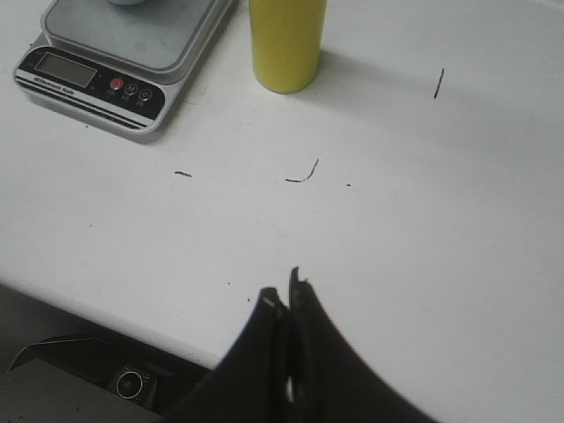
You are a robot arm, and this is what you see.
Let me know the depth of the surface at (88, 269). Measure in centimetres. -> 35.5 cm
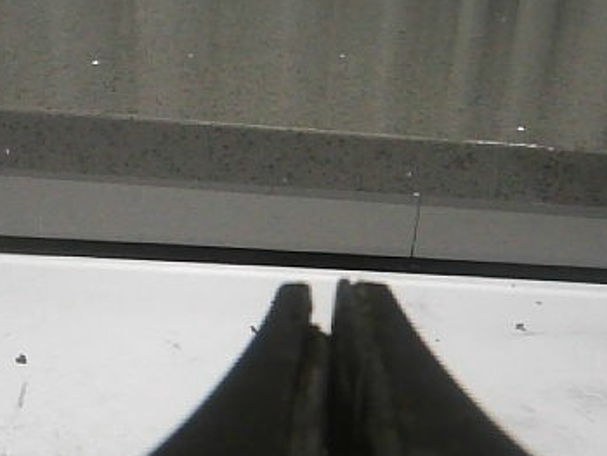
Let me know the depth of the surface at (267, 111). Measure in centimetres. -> 54.0 cm
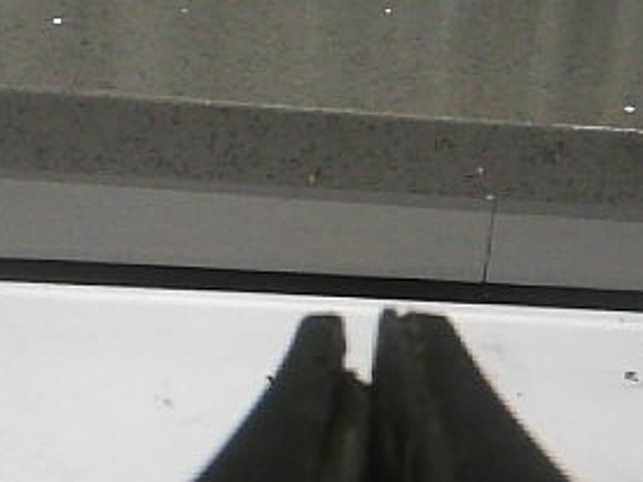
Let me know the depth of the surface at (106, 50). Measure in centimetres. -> 56.5 cm
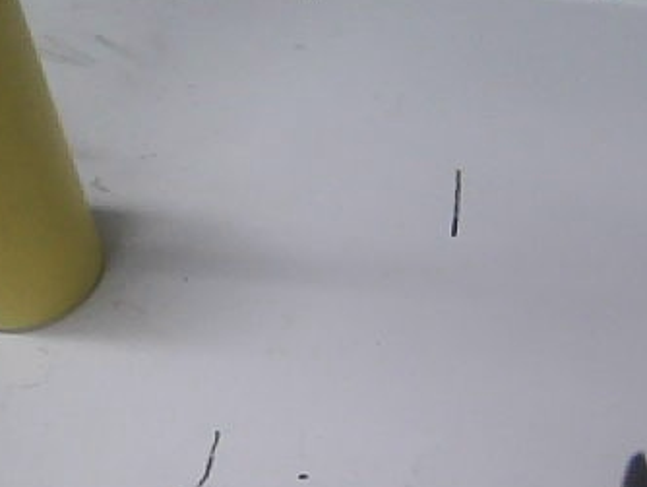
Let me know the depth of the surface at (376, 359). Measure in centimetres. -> 38.0 cm
